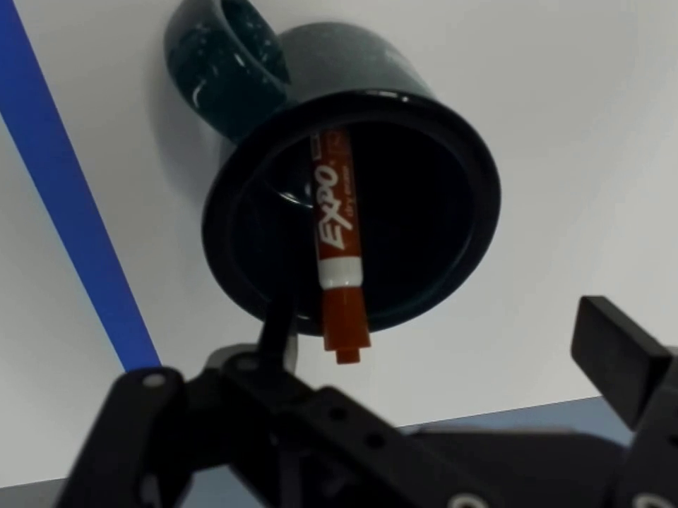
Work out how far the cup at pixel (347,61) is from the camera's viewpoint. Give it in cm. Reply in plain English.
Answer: The distance between the lens and the cup at pixel (347,61) is 17.5 centimeters.
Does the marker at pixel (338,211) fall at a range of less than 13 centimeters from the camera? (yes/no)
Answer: no
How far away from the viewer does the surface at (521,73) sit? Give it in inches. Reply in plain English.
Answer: The surface at (521,73) has a depth from the camera of 9.9 inches.
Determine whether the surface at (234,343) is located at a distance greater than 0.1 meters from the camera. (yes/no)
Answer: yes
